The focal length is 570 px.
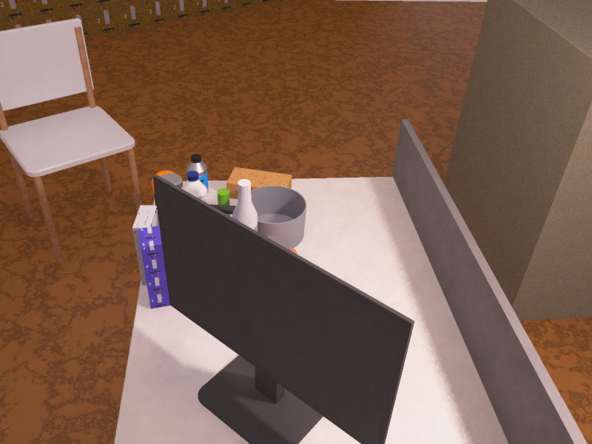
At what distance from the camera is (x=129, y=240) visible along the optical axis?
100.21 inches

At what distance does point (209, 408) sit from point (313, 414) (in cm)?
19.9

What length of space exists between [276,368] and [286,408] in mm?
126

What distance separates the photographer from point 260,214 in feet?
5.174

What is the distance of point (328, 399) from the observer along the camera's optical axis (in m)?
0.944

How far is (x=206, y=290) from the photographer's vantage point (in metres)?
1.043

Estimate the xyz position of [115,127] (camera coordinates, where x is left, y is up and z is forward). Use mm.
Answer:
(772, 403, 2419)

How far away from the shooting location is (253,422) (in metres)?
1.058

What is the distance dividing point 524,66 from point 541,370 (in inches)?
55.85

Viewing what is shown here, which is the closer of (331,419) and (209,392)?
(331,419)

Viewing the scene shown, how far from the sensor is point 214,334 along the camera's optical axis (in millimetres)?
1103

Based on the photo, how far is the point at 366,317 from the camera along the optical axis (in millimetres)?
781

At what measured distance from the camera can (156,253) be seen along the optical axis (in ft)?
3.928

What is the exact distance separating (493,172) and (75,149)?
168.7 cm

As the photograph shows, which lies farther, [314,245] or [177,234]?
[314,245]

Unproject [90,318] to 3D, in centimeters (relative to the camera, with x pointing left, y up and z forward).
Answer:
(78.6, -36.9, 216.7)

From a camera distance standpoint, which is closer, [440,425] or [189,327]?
[440,425]
